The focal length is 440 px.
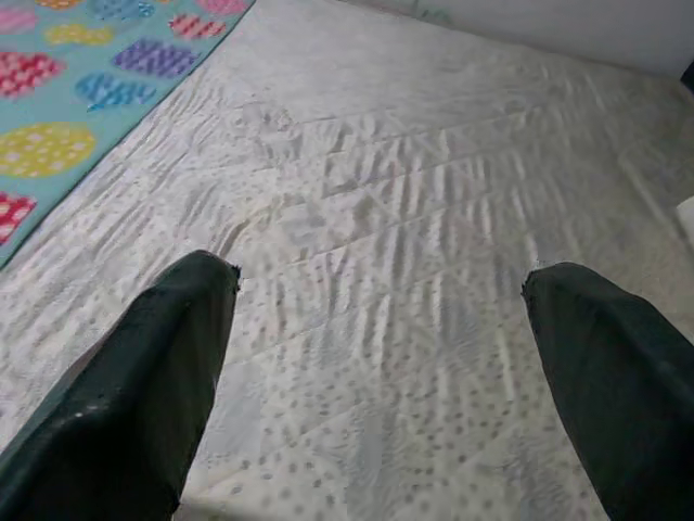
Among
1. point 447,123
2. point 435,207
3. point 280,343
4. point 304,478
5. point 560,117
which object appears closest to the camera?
point 304,478

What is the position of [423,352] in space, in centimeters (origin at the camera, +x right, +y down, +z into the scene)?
(8.6, 10.2, 49.3)

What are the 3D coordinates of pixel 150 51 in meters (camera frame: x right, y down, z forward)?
(-0.381, -0.406, 0.867)

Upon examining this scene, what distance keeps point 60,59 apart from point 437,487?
0.910 metres

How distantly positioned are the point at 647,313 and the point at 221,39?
105.6 centimetres

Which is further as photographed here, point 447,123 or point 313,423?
point 447,123

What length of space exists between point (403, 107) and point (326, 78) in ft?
0.565

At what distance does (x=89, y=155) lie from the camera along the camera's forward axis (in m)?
0.630

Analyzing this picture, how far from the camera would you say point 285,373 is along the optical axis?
1.475 ft

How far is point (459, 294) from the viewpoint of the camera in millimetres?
560

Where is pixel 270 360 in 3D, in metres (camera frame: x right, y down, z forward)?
(-0.077, 0.104, 0.457)

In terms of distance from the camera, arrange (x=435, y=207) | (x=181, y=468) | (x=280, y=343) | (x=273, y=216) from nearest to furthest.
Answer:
(x=181, y=468) → (x=280, y=343) → (x=273, y=216) → (x=435, y=207)

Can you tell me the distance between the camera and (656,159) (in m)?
0.908

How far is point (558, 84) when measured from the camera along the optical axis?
1082 millimetres

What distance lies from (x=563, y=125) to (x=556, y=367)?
39.10 inches

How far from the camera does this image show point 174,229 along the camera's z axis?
1.839ft

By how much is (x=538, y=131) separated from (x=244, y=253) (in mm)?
672

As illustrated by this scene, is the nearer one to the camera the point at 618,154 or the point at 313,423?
the point at 313,423

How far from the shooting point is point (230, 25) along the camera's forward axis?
3.308ft

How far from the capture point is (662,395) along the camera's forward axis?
6.1 centimetres

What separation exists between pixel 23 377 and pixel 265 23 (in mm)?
932

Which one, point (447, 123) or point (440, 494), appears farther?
point (447, 123)

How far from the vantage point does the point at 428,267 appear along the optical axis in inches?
22.95
